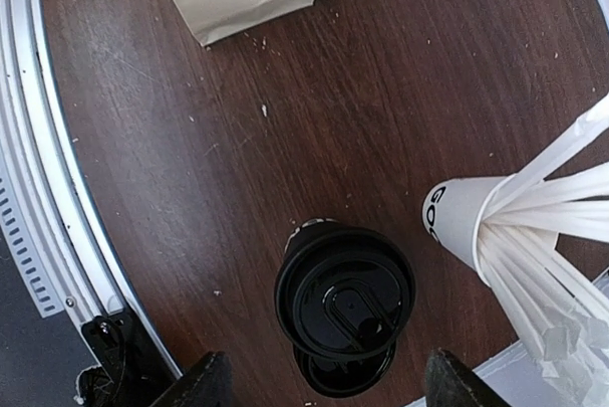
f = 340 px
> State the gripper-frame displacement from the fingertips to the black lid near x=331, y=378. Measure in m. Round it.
0.01 m right / 0.17 m down / 0.12 m forward.
